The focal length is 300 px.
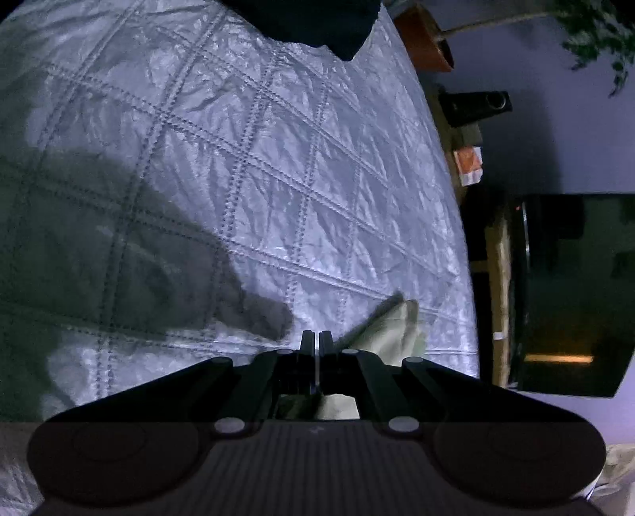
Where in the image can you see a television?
[575, 293]

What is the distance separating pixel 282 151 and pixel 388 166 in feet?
0.43

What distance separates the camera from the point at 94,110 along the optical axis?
8.7 cm

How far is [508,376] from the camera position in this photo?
1255 mm

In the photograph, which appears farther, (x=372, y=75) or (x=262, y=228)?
(x=372, y=75)

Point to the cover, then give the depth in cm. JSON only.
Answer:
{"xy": [277, 178], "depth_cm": 16.9}

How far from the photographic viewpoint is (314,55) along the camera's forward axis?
19.3 cm

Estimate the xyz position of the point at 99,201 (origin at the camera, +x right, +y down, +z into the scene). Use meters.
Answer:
(-0.088, -0.028, 0.095)

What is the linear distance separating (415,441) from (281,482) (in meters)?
0.03

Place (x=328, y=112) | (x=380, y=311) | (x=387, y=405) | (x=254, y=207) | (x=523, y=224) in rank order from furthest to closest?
1. (x=523, y=224)
2. (x=380, y=311)
3. (x=328, y=112)
4. (x=254, y=207)
5. (x=387, y=405)

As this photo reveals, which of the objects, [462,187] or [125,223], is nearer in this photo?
[125,223]

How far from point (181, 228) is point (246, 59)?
117 mm

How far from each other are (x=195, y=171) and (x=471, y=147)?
1.02 meters

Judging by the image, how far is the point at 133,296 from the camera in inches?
4.23

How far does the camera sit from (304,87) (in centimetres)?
18.6

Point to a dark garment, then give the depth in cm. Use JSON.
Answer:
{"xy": [317, 24], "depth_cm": 15.3}

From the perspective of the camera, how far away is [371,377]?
0.08 meters

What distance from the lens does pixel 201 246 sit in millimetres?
133

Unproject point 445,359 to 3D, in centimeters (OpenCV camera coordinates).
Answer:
(18.8, 13.1, 38.5)

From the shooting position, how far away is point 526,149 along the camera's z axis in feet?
3.02
